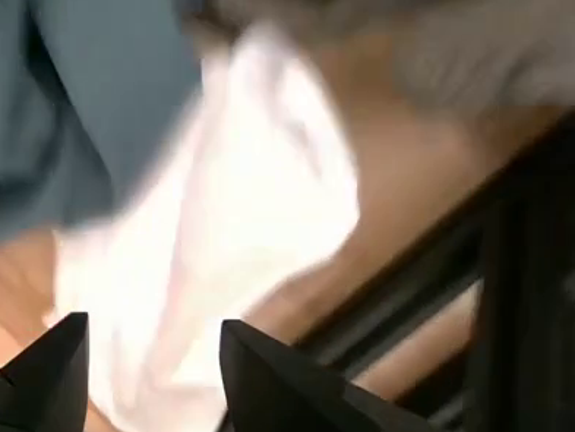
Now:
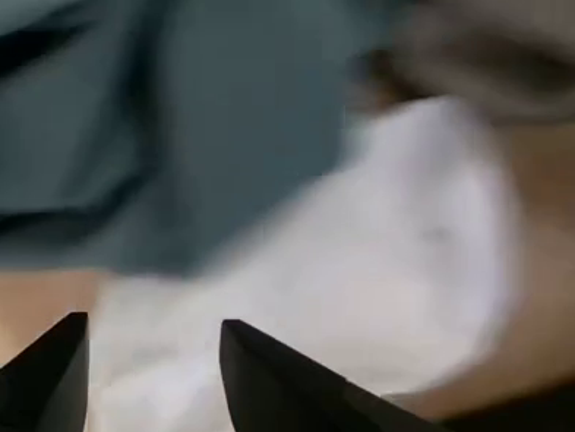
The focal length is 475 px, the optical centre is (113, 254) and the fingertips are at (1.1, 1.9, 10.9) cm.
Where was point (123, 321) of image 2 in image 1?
[78, 259]
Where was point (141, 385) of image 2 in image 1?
[109, 318]
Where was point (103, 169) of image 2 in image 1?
[26, 130]
